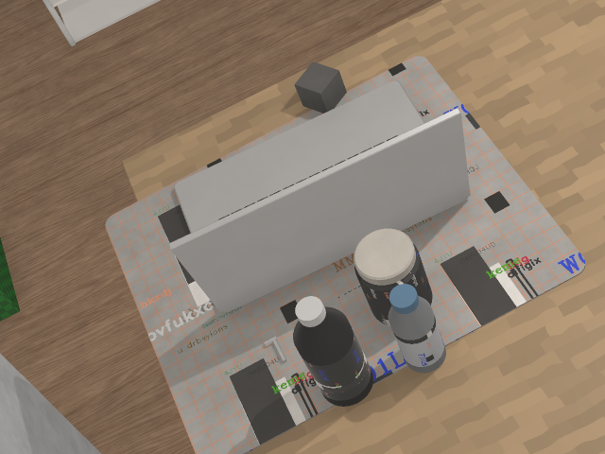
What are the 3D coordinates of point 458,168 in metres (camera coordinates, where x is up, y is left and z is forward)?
(0.069, -0.183, 1.281)

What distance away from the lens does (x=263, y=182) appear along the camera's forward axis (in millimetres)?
1462

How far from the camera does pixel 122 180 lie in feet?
9.481

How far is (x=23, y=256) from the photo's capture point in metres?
2.827

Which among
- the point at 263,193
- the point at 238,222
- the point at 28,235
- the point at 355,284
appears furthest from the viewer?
the point at 28,235

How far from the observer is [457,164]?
1269 mm

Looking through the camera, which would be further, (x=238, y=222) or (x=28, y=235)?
(x=28, y=235)

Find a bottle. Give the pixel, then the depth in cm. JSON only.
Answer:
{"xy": [332, 353], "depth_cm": 115.3}

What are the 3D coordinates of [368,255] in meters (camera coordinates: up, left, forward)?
(-0.033, -0.074, 1.226)

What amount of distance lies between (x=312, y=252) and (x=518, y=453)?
34.2 centimetres

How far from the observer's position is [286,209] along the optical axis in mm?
1196

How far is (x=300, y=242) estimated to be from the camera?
128.0 cm

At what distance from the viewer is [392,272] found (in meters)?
1.203

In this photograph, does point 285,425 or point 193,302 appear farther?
point 193,302

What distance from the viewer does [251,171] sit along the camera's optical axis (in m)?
1.478

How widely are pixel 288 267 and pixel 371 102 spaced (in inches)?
11.71

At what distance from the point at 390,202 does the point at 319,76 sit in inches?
11.47

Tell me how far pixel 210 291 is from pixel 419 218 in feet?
0.911
